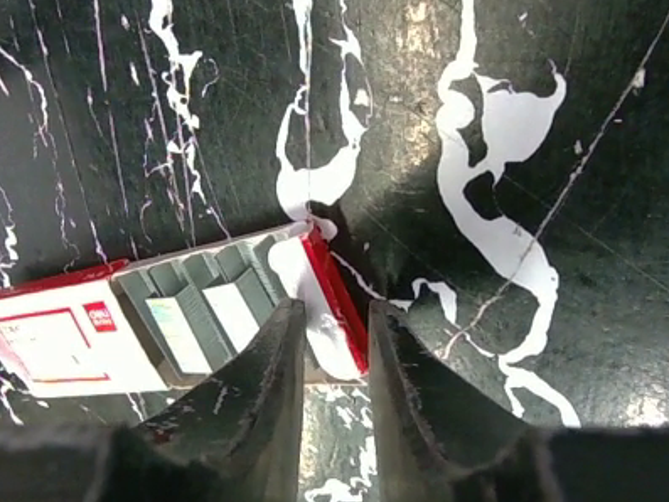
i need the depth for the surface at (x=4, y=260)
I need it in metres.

About 0.227 metres

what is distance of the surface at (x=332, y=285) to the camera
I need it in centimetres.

About 15.1 centimetres

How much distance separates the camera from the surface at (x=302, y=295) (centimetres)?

About 15.6 centimetres

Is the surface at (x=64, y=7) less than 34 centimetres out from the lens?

Yes

